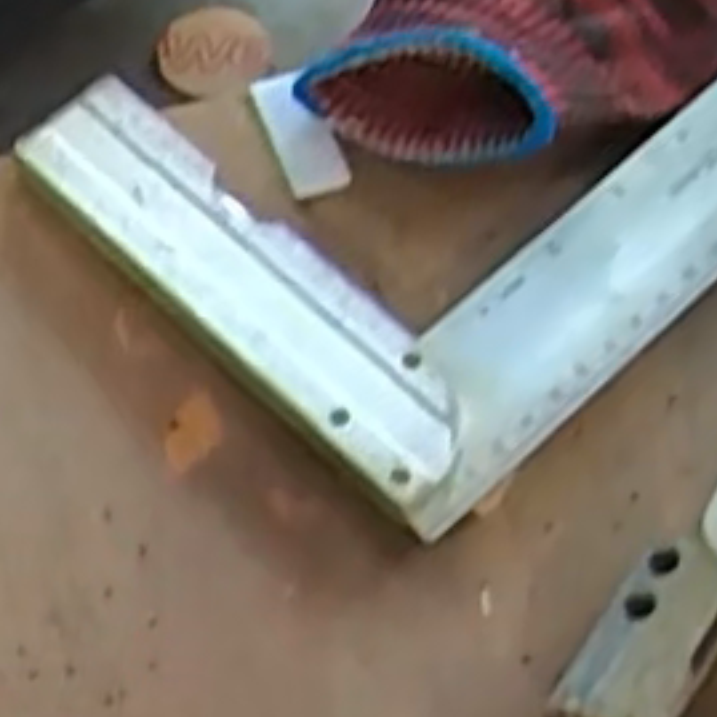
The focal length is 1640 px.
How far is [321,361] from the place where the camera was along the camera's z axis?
0.396 metres

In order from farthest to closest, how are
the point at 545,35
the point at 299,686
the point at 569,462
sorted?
1. the point at 545,35
2. the point at 569,462
3. the point at 299,686

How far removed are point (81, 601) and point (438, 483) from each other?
0.087 meters

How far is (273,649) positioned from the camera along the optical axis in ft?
1.215

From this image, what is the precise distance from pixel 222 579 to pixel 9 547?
0.050 meters

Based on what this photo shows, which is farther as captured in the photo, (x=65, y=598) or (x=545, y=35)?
(x=545, y=35)

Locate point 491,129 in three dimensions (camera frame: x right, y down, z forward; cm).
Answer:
(3.4, -5.9, 42.3)

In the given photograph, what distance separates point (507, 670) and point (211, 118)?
178 mm

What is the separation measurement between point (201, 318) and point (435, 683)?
106 mm

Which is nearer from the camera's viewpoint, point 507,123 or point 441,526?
point 441,526

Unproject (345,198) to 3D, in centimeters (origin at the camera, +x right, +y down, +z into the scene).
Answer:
(-0.4, -4.2, 43.5)

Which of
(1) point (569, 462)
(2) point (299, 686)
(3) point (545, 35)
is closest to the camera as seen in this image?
(2) point (299, 686)

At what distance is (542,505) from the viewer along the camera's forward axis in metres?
0.397

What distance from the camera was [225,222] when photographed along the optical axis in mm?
417

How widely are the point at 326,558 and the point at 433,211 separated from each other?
104mm

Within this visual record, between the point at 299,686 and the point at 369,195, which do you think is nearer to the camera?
the point at 299,686

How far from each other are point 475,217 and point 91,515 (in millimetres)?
130

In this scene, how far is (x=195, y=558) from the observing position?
1.252 ft

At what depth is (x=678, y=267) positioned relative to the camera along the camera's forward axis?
417 mm

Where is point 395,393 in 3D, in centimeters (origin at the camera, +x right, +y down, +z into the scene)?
(0.9, 0.8, 39.1)

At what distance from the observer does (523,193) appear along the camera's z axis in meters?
0.437

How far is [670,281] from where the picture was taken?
1.362 ft

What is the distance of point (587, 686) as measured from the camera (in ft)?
1.138
